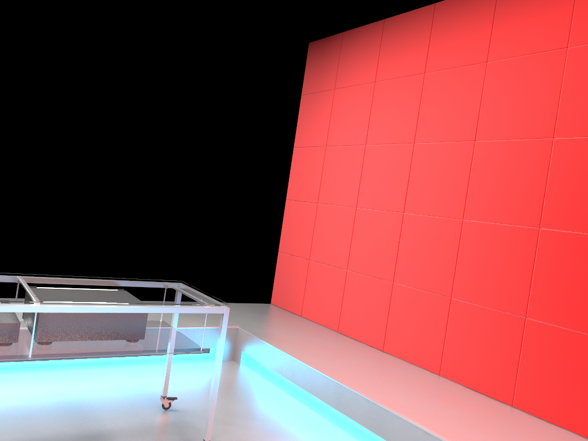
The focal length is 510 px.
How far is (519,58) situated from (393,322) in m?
1.88

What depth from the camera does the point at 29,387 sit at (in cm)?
273

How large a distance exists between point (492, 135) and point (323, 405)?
1.94m

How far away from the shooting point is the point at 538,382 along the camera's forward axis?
2717 mm

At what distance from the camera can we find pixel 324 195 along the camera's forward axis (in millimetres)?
4366

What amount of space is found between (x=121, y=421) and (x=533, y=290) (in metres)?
2.26

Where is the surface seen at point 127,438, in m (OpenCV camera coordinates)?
(-0.76, 1.00, 2.34)

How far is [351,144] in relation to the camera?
13.6 feet

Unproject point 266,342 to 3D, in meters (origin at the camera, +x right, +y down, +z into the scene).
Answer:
(-0.18, 0.82, 3.41)

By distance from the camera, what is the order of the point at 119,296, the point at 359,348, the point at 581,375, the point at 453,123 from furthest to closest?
1. the point at 359,348
2. the point at 453,123
3. the point at 581,375
4. the point at 119,296

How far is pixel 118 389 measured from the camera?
2893 millimetres

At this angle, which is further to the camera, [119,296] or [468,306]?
[468,306]

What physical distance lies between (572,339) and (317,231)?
7.30ft

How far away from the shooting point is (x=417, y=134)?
11.8 feet

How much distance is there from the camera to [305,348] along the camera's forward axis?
11.2 ft

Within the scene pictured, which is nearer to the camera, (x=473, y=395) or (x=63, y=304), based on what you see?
(x=63, y=304)

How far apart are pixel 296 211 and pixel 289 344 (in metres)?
1.54

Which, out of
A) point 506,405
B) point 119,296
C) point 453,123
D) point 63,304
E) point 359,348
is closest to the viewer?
point 63,304

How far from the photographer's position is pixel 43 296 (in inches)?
75.1

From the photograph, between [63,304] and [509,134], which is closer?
[63,304]

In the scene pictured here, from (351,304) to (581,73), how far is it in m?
2.18

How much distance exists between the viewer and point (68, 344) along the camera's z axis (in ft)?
6.70

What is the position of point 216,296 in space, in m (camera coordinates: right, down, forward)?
(-0.69, 0.67, 4.50)
